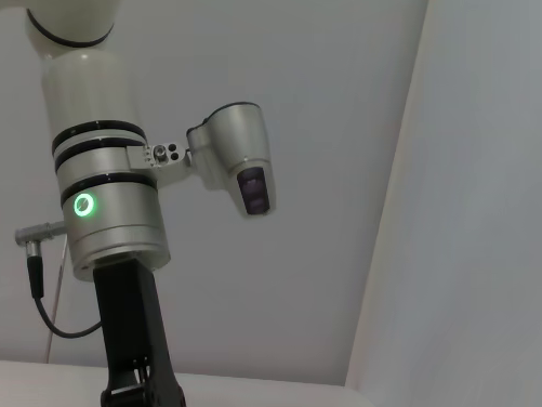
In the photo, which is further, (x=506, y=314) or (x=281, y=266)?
(x=281, y=266)

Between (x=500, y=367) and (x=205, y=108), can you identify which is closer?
(x=500, y=367)

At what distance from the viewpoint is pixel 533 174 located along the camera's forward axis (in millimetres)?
624

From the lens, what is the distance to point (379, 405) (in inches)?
31.62

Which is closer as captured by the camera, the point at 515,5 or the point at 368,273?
the point at 515,5

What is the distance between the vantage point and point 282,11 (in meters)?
0.766

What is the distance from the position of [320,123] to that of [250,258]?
187mm

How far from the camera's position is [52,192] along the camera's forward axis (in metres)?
0.712

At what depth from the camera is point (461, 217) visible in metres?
0.714

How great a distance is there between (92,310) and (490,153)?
47.0 centimetres

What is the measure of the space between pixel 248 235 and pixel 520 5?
0.388m

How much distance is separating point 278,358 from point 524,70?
17.63 inches

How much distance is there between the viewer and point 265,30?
2.506 feet

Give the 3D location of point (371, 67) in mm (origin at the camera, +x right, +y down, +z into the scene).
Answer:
(125, -168, 820)

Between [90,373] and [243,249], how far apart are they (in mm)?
227

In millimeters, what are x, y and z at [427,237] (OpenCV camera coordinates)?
(183, 40, 765)

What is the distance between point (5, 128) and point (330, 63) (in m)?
0.375

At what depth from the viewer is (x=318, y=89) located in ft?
2.624

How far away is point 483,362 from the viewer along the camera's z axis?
65.0 cm

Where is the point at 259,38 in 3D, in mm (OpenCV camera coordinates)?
(-14, -190, 763)

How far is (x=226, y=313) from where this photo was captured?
807mm
